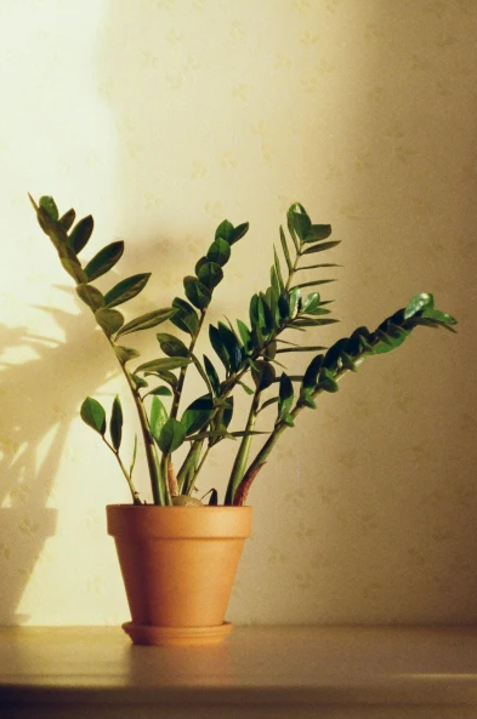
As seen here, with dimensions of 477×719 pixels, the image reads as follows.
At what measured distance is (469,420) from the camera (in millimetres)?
1444

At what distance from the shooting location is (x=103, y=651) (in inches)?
45.9

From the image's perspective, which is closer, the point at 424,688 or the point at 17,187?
the point at 424,688

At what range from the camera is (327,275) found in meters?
1.45

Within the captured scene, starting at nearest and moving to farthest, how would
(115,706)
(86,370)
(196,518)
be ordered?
1. (115,706)
2. (196,518)
3. (86,370)

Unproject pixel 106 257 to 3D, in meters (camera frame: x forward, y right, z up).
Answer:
(1.22, -0.17, 0.13)

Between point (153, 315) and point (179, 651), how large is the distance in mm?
419

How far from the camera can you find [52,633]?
4.37 ft

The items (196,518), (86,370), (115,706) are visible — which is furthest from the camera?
(86,370)

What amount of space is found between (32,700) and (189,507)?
0.30m

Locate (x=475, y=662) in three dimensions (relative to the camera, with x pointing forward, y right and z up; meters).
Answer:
(1.07, 0.26, -0.33)

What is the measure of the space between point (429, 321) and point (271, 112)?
442 mm

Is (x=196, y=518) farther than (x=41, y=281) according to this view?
No

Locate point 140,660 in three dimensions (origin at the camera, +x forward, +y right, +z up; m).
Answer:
(1.10, -0.11, -0.34)

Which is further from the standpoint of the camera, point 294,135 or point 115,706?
point 294,135

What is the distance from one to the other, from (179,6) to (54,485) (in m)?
0.75

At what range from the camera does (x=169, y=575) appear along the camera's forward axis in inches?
46.2

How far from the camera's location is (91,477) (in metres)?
1.41

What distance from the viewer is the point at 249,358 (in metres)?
1.25

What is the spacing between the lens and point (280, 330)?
126 cm

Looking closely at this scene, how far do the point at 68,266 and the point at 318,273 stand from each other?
0.42 m

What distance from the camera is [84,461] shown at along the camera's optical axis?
1.41m

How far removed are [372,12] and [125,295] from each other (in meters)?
0.61
